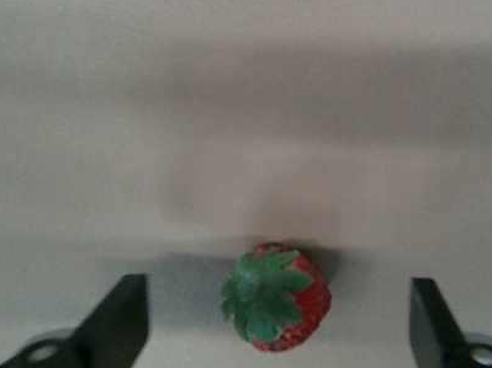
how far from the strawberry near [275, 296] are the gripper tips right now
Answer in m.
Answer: 0.022 meters, roughly.
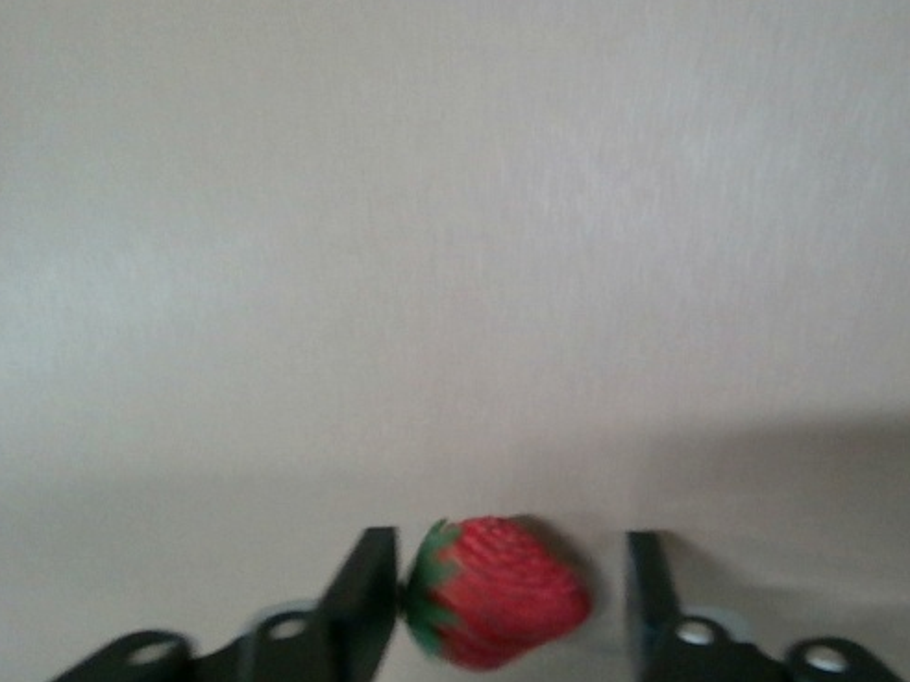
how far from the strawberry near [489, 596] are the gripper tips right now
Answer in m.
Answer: 0.016 meters, roughly.
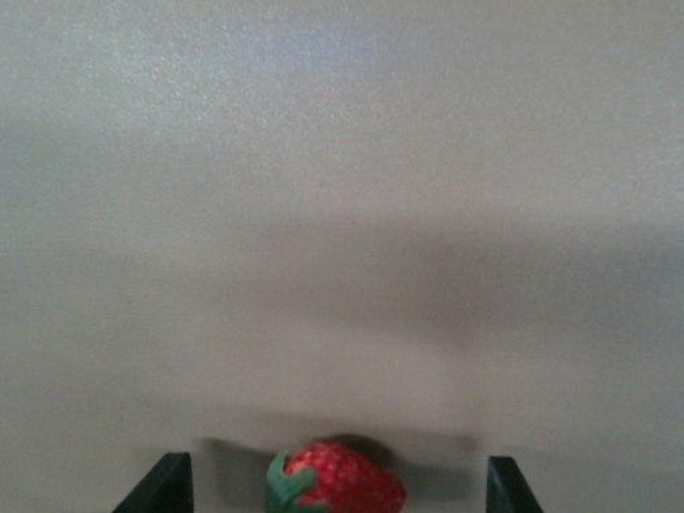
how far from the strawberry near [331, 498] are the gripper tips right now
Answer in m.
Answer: 0.032 meters, roughly.
